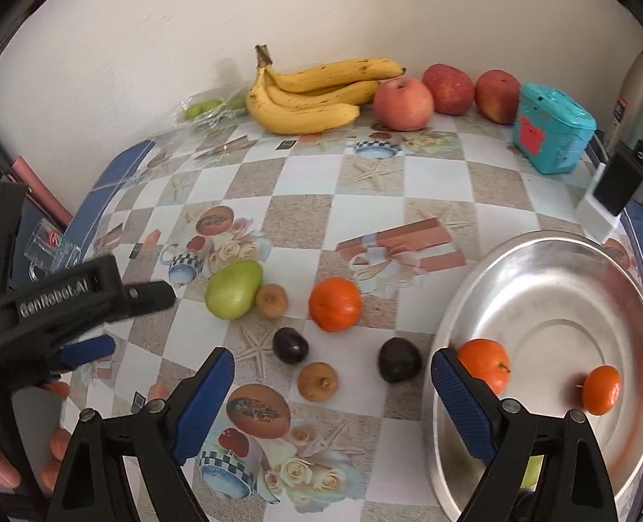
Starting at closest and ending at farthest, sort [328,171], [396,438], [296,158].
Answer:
[396,438] < [328,171] < [296,158]

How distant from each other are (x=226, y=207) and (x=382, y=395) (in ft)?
0.806

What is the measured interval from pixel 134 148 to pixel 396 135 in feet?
2.150

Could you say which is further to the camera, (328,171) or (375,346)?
(328,171)

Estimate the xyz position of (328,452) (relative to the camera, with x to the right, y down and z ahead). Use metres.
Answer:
(0.004, 0.126, 0.143)

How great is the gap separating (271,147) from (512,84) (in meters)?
0.334

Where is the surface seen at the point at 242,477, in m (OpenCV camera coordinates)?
(-0.060, 0.156, 0.141)

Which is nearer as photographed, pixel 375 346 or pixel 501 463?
pixel 501 463

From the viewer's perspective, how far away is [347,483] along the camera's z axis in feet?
0.423

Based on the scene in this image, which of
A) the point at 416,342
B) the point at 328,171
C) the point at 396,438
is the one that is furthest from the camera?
the point at 328,171

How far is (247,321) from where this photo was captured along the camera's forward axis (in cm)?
20.8

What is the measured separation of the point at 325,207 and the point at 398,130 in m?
0.148

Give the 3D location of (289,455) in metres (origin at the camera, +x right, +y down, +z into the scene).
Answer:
(-0.023, 0.132, 0.146)

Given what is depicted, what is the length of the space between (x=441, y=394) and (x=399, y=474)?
88 mm

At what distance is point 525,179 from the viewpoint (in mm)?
215

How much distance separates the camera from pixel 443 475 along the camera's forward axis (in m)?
0.096

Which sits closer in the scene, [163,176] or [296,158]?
[296,158]

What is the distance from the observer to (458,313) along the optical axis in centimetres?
14.2

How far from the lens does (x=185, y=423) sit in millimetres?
63

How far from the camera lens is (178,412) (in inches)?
2.52

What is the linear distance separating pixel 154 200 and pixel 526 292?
0.463 m

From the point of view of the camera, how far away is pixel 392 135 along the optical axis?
286 millimetres

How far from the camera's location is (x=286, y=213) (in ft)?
0.840
